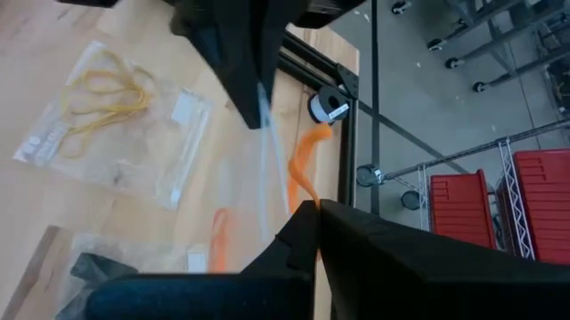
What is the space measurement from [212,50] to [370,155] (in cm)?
169.2

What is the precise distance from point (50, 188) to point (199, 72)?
22.9 cm

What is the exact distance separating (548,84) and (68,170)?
5962 mm

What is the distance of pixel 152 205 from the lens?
0.323 meters

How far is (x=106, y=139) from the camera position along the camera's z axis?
31.5cm

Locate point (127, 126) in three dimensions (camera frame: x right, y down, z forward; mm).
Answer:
(-183, -41, 332)

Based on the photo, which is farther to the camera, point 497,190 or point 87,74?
point 497,190

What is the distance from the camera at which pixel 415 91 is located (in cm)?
237.4

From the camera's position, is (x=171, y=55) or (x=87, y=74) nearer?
(x=87, y=74)

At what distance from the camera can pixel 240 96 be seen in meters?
0.172

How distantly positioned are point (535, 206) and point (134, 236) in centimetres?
116.5

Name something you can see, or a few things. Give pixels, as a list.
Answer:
- orange rubber band (297, 168)

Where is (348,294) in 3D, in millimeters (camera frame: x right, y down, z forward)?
(15, 32, 70)

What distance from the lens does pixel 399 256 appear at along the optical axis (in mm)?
51

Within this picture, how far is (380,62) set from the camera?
7.196 ft

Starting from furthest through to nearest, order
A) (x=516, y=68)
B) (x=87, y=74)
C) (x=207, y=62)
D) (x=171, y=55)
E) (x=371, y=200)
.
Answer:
1. (x=516, y=68)
2. (x=371, y=200)
3. (x=171, y=55)
4. (x=87, y=74)
5. (x=207, y=62)

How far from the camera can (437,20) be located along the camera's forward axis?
3.144m

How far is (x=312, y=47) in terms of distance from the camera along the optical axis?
56.1cm
